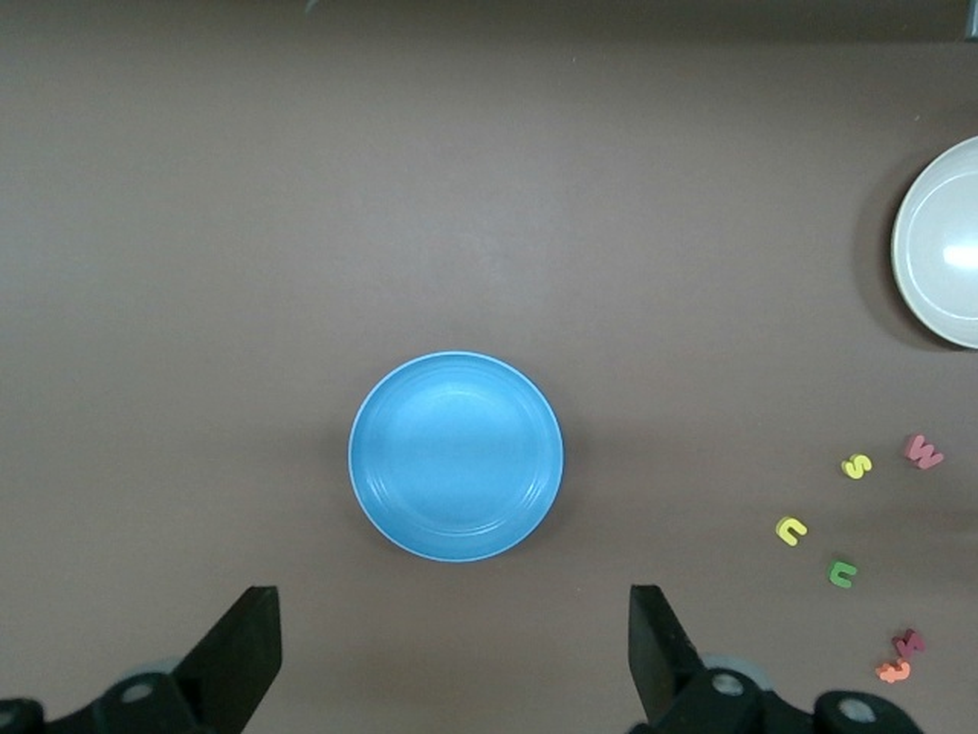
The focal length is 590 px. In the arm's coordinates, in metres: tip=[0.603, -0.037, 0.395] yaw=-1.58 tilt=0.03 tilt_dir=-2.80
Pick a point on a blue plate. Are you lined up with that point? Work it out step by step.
Blue plate: pixel (456, 447)
Spot straight below the gripper: (479, 392)
Error right in the picture: about -0.024 m
Error up in the picture: about -0.052 m
Picture right, in the arm's axes = (cos(yaw), sin(yaw)) = (cos(-1.58), sin(-1.58)) = (-0.009, -1.000)
Picture up, in the arm's axes = (-sin(yaw), cos(yaw)) = (1.000, -0.009)
Move = error right * picture right + error up * picture up = -0.024 * (-0.009, -1.000) + (-0.052) * (1.000, -0.009) = (-0.052, 0.024) m
New position = tip + move = (0.603, -0.037) + (-0.052, 0.024) = (0.551, -0.013) m
Length of the move = sqrt((-0.052)^2 + 0.024^2) = 0.057 m
Lined up (within 0.02 m)? 0.057 >= 0.02, so no
